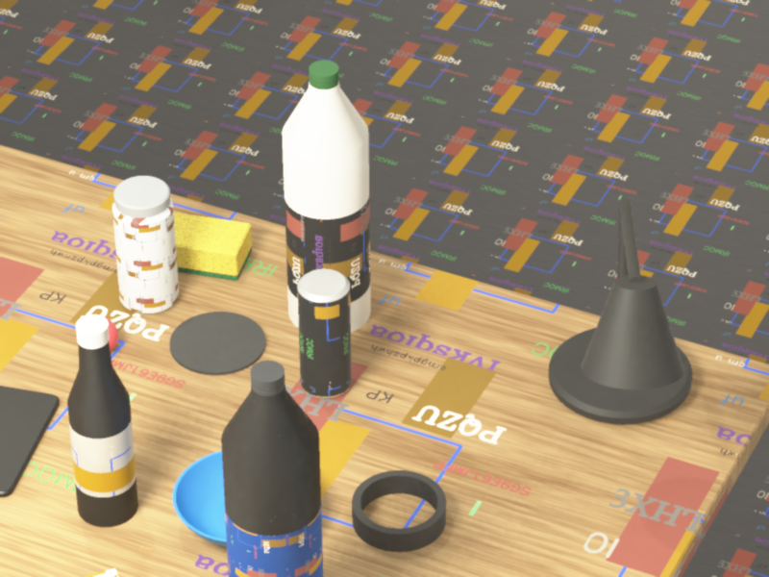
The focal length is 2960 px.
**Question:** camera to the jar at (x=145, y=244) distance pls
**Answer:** 3.09 meters

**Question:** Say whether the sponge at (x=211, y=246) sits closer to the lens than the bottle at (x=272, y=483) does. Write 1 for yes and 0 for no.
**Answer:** 0

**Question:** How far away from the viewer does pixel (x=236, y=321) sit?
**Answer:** 3.14 meters

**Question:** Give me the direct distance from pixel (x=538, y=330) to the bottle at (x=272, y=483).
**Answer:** 0.59 meters

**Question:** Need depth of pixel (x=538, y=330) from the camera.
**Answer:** 3.13 meters

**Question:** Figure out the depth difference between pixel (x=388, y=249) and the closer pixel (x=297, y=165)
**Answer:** 1.60 meters

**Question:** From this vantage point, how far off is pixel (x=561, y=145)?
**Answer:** 4.82 meters

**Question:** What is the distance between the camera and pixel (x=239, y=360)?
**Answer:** 3.09 meters

